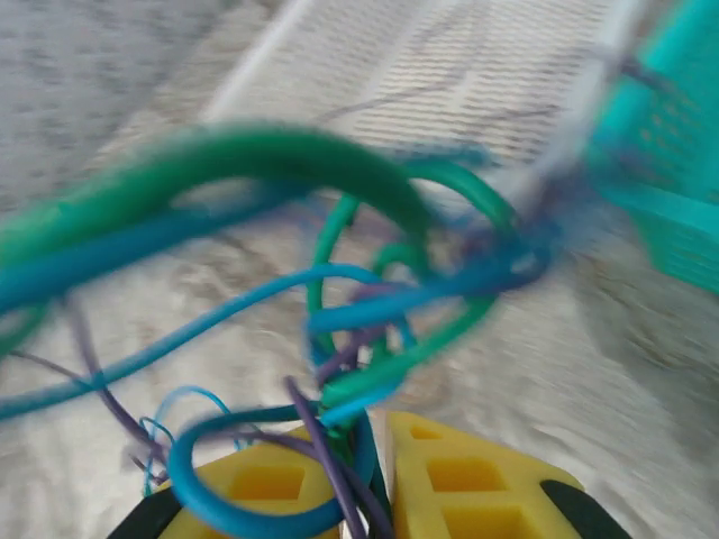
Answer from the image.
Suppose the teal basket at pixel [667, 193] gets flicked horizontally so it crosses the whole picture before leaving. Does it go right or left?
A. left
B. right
A
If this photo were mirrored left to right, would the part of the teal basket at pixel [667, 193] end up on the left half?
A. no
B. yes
B
